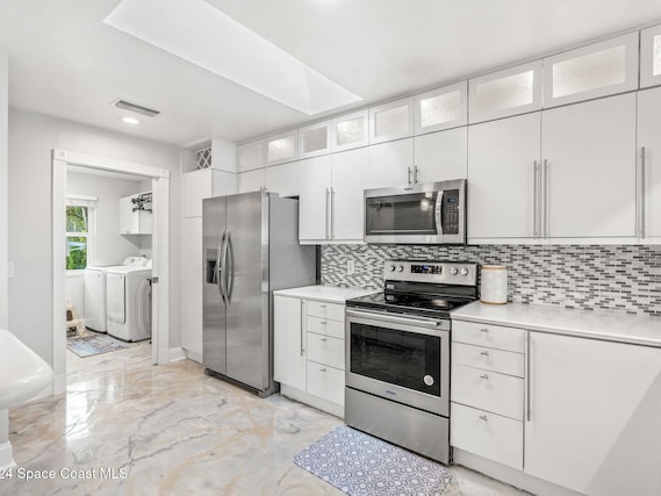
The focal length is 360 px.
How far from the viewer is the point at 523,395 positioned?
1.86 metres

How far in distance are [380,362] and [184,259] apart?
2.66 m

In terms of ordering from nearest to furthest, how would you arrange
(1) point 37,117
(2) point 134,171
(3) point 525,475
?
(3) point 525,475
(1) point 37,117
(2) point 134,171

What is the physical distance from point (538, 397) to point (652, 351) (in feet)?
1.78

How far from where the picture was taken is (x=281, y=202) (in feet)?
10.5

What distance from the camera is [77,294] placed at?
5716 mm

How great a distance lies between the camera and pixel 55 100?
9.47 ft

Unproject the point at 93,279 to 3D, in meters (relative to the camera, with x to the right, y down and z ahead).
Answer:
(-3.54, 0.47, 5.54)

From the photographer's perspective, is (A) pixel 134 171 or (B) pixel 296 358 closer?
(B) pixel 296 358

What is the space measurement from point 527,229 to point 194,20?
2307 millimetres

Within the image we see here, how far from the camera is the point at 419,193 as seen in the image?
2.50 meters

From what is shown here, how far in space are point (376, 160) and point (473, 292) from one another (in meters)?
1.22

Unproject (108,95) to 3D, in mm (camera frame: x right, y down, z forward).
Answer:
(-1663, -1143, 2772)

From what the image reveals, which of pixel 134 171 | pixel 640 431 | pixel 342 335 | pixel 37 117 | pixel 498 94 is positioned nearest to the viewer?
pixel 640 431

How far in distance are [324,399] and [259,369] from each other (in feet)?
2.09

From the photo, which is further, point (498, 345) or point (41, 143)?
point (41, 143)

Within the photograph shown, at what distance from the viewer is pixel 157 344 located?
13.1 feet

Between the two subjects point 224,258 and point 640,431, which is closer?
point 640,431

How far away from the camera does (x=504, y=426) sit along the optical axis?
6.29ft

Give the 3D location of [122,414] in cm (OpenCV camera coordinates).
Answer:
(-160, 128, 284)

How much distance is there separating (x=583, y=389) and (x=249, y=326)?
2425 millimetres

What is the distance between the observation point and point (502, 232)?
2229 millimetres

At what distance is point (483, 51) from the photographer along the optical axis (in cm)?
209
